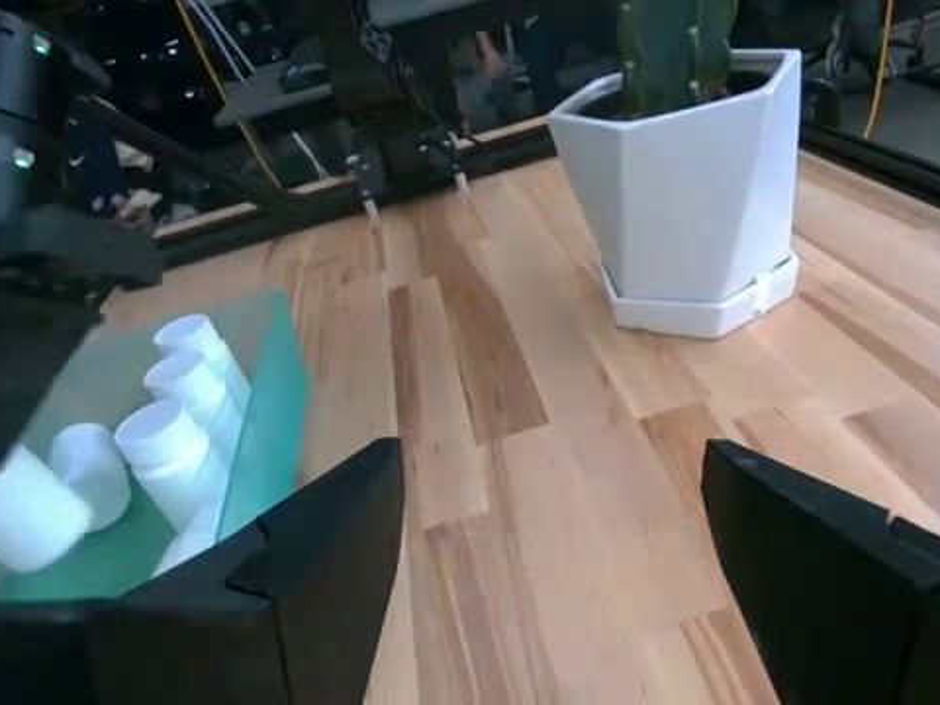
Operator: The gripper must shift which way to line up with the cactus, left or right?
Robot: right
Operator: Which way in the onboard image, up or down, gets the tool pointing at the cactus?
Robot: up
Operator: Can you tell how far the cactus is from the camera?
Robot: 329 mm
